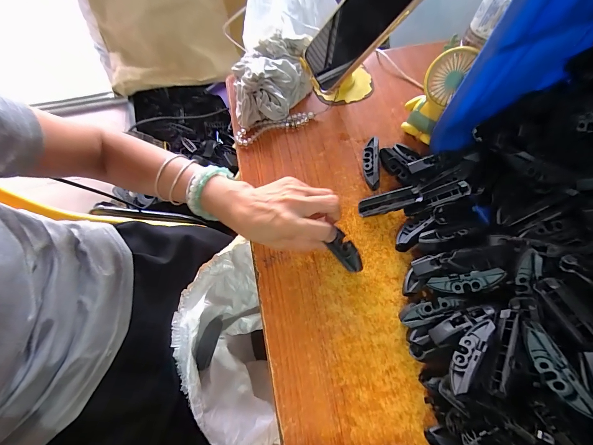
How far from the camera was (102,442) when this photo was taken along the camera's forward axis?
343mm

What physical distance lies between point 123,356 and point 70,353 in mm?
69

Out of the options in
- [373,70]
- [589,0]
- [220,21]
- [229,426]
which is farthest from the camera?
[220,21]

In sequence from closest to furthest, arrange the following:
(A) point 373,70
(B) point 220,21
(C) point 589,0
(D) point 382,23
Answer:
(C) point 589,0, (D) point 382,23, (A) point 373,70, (B) point 220,21

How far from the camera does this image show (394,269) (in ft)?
1.083

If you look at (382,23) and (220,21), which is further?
(220,21)

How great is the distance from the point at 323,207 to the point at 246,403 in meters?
0.332

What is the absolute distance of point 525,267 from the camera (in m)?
0.263

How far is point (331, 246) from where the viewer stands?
0.317m

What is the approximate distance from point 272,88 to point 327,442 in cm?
41.0

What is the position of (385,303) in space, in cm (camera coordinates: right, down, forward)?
(9.8, 8.9, 31.4)

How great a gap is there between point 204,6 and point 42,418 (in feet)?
3.016

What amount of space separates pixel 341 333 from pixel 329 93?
0.305 meters

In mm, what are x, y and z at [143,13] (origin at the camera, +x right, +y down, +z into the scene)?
(-428, -584, 802)

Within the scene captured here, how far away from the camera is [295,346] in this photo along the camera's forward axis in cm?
29.8

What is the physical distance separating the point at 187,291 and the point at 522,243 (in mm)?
413

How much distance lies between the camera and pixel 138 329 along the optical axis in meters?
0.378

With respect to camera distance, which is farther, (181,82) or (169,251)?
(181,82)

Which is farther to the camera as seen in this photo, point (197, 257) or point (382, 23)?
point (197, 257)

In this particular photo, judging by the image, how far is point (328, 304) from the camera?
31.5 centimetres

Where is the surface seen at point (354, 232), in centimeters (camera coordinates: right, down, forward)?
(7.0, 1.2, 34.8)

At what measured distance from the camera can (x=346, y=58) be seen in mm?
379

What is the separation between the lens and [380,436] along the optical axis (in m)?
0.268
